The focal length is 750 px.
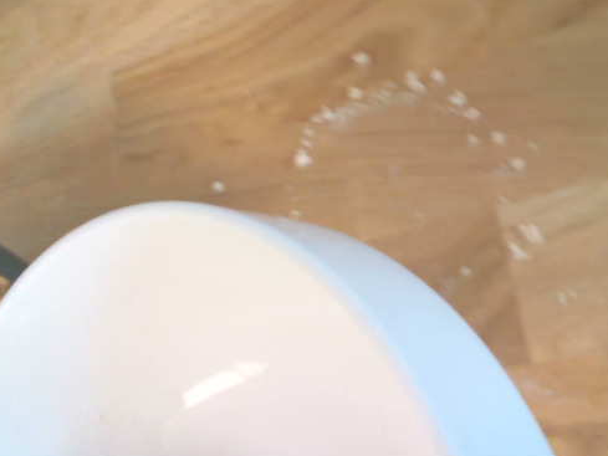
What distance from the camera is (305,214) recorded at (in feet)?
0.915

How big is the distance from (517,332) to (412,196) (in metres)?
0.057

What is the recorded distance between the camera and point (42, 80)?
346mm

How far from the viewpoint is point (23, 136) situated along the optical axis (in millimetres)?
350

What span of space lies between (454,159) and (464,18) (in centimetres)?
4.9

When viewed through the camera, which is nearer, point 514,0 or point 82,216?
point 514,0

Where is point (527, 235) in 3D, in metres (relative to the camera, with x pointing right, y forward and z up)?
(0.072, 0.241, -0.002)

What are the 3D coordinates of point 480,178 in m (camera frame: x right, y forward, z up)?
(0.059, 0.250, 0.017)

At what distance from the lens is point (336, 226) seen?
0.273m

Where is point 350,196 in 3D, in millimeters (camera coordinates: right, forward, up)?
(17, 272, 11)

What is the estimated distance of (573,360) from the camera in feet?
0.761

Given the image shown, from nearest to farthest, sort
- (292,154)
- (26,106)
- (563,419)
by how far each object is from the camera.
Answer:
(563,419) < (292,154) < (26,106)

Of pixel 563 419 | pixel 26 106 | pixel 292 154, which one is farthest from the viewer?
pixel 26 106

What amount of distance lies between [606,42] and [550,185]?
48 millimetres

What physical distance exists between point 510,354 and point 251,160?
12.0 cm

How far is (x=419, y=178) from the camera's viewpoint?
0.852ft

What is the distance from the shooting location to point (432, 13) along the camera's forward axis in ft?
0.858

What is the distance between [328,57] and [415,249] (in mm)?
79

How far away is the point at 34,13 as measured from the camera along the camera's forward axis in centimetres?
35.1

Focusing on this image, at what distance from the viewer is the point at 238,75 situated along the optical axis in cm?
29.7

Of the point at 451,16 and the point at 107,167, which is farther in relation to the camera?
the point at 107,167

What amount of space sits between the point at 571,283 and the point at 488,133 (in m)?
0.056

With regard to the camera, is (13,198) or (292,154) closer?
(292,154)
